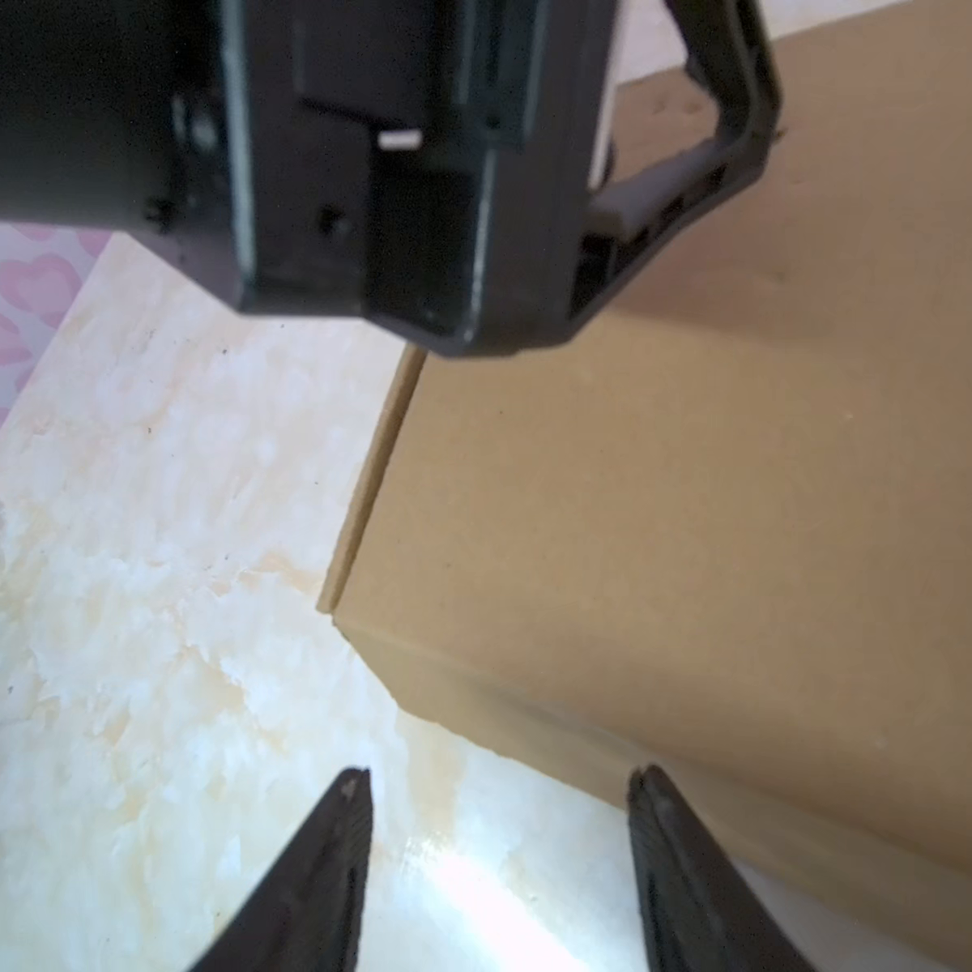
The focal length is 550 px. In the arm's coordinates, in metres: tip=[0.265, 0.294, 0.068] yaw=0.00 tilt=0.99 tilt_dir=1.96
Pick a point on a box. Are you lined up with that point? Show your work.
Box: at (794, 541)
Where the gripper would land if lowered straight down: (588, 784)
Error right in the picture ~ 0.054 m
Error up in the picture ~ 0.038 m
Picture right, in the arm's axes = (cos(yaw), sin(yaw)) = (cos(0.00), sin(0.00)) = (1.000, 0.000)
Picture up, in the arm's axes = (-sin(yaw), cos(yaw)) = (0.000, 1.000)
Move = error right * picture right + error up * picture up = 0.054 * (1.000, 0.000) + 0.038 * (0.000, 1.000) = (0.054, 0.038) m
Target = tip + move = (0.265, 0.294) + (0.054, 0.038) = (0.319, 0.332) m
Length of the move = sqrt(0.054**2 + 0.038**2) = 0.066 m
Lined up (within 0.02 m)? 0.066 >= 0.02, so no
